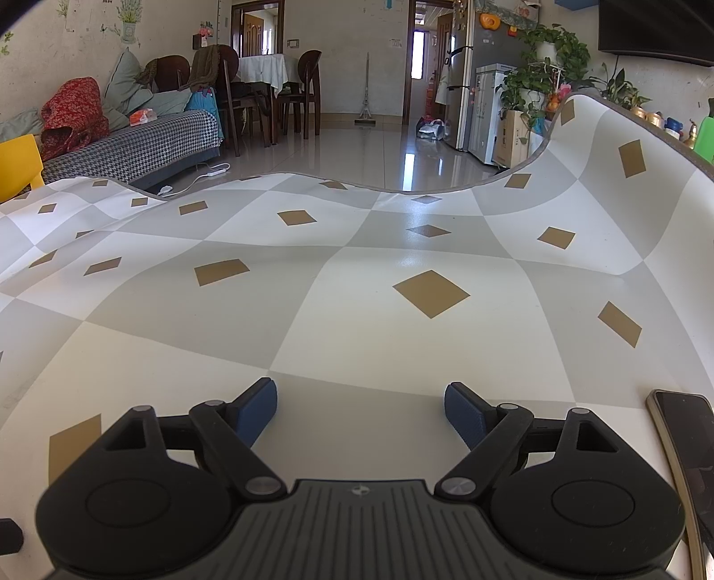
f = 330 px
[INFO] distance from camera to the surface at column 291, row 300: 23.1 centimetres
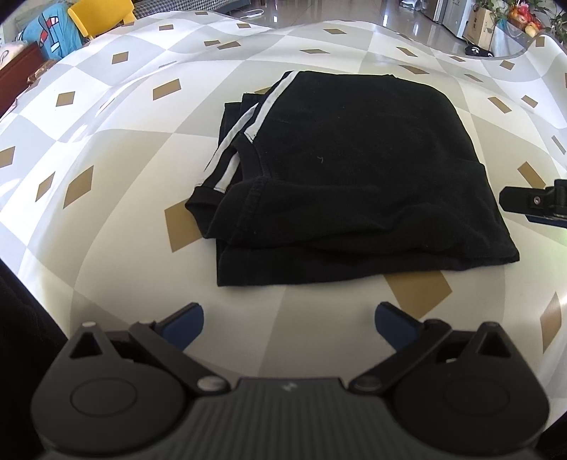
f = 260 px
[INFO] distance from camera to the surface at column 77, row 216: 20.3 centimetres
